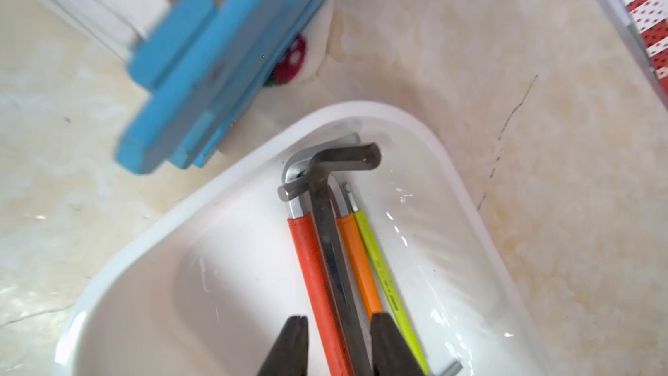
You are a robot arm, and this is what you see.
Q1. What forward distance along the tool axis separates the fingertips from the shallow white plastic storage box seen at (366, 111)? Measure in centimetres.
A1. 4.8

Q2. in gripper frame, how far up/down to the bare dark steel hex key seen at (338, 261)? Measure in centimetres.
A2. 2.2 down

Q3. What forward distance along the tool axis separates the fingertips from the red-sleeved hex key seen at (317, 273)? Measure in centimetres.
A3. 6.1

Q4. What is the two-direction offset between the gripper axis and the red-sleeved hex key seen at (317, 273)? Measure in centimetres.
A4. 1.1 left / 3.3 down

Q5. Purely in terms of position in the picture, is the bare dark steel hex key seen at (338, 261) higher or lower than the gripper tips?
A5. higher

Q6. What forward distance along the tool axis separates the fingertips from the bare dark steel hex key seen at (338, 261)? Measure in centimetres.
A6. 6.0

